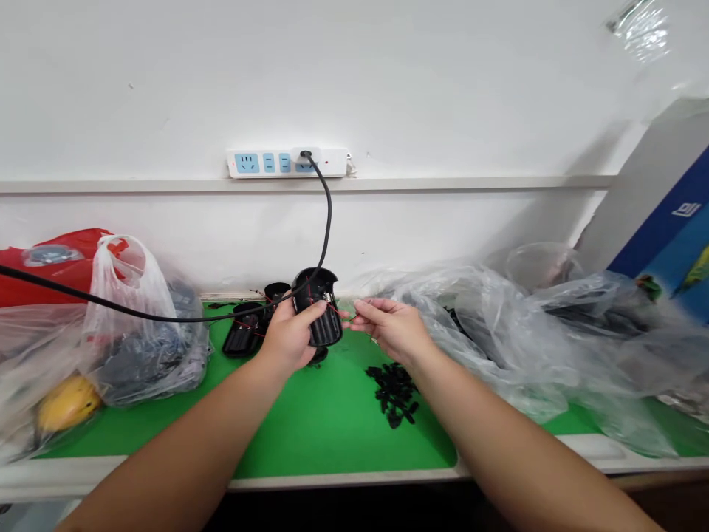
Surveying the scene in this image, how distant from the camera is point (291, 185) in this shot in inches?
14.83

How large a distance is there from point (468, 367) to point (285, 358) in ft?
0.748

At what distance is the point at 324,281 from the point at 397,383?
23.5 centimetres

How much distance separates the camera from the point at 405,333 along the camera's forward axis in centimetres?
30.7

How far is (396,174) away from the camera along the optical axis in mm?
411

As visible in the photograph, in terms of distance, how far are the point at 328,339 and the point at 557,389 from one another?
305mm

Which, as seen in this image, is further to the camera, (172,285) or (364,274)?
(364,274)

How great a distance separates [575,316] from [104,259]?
739 mm

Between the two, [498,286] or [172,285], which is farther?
[498,286]

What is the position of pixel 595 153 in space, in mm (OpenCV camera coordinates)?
(402, -253, 470)

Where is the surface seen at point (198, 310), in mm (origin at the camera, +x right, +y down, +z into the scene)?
(-297, 112, 399)

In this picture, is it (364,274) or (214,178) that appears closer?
(214,178)

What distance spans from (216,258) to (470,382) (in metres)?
0.495

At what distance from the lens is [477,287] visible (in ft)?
1.630

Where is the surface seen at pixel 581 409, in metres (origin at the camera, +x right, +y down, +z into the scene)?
(0.290, 0.249, 0.358)

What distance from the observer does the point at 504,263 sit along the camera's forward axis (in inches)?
21.79

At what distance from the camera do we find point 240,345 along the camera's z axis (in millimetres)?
369

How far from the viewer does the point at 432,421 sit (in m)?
0.320

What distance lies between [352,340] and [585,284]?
1.169 feet

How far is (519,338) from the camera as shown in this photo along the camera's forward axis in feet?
1.284

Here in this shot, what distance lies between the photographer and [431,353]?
295mm
